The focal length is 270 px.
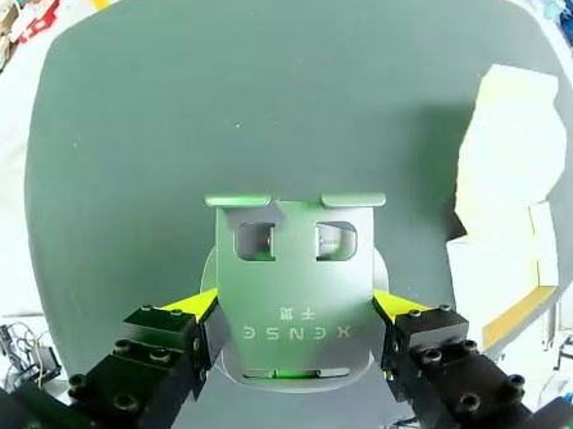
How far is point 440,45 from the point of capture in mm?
300

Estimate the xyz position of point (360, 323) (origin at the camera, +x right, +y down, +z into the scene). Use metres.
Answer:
(0.028, 0.043, 0.096)

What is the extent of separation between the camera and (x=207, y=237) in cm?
25.6

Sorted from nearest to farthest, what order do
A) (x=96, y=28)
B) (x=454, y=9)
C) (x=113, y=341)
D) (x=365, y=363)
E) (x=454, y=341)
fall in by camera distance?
(x=454, y=341)
(x=365, y=363)
(x=113, y=341)
(x=96, y=28)
(x=454, y=9)

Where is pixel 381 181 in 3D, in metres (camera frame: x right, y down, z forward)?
(0.101, -0.035, 0.274)

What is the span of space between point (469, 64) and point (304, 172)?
0.33m

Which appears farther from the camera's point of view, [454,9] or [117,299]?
[454,9]

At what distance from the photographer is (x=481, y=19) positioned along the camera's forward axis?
321 millimetres

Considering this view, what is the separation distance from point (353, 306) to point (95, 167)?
301 millimetres

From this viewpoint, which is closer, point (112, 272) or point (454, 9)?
point (112, 272)

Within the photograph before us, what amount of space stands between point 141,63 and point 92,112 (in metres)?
0.09

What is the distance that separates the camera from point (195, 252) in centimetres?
25.4

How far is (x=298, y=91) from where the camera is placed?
0.28 m

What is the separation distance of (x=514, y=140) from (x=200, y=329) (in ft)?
1.02

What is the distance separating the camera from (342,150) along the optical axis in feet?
0.90

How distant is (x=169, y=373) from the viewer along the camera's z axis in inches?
2.32

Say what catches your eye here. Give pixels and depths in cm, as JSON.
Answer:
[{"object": "metal phone stand", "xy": [295, 273], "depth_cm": 9.2}]

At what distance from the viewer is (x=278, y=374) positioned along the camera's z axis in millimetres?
102
